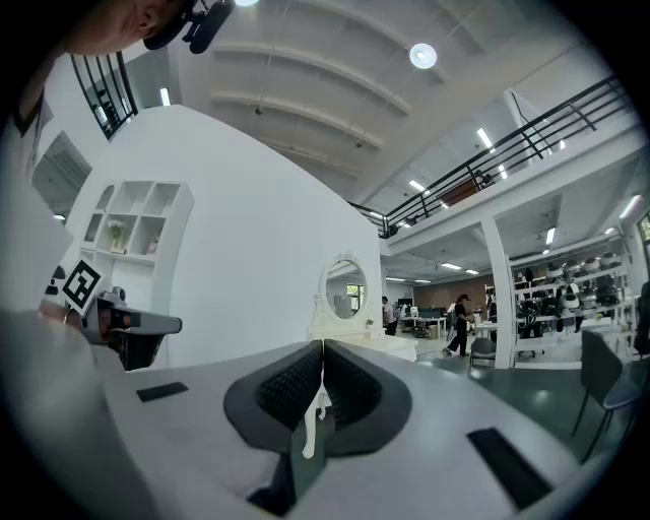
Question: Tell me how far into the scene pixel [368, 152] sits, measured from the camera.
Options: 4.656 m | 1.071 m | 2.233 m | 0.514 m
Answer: 4.656 m

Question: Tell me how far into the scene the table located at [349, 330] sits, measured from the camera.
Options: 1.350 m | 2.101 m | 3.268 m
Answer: 1.350 m

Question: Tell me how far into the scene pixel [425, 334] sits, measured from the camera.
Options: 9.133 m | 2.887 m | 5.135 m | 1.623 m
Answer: 5.135 m

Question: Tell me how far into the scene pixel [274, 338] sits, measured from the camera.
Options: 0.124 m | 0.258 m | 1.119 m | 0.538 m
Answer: 1.119 m

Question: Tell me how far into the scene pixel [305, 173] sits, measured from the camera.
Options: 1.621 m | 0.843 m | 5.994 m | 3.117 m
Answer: 1.621 m

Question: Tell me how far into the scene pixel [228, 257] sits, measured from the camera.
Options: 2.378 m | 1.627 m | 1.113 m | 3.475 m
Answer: 1.113 m

